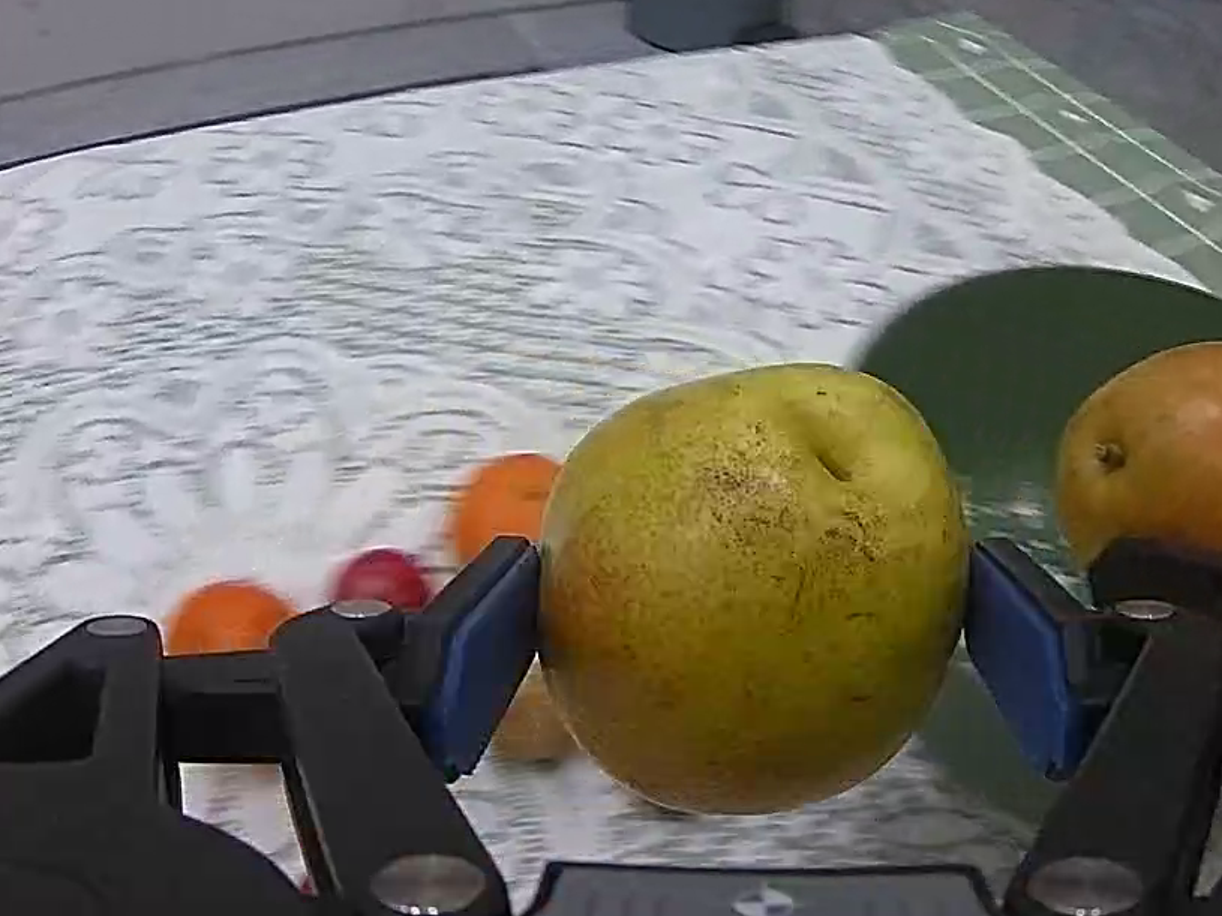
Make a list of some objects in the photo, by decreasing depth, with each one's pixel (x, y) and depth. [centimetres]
1. orange fruit: [507, 495], 31.2 cm
2. red round fruit: [390, 576], 29.7 cm
3. orange fruit: [221, 616], 25.4 cm

